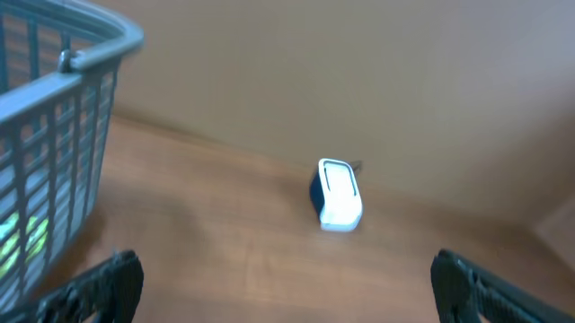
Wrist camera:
**Question:** How much is the distance from the green packet at (39, 236) to the basket at (66, 39)?
**Answer:** 22.4cm.

**Question:** the white barcode scanner at (334, 192) how wide
**Answer:** 9.9cm.

**Question:** Given the basket at (66, 39) and the white barcode scanner at (334, 192), return the one closer to the camera.
**Answer:** The basket.

**Question:** how long is the white barcode scanner at (334, 192)
**Answer:** 15.8cm.

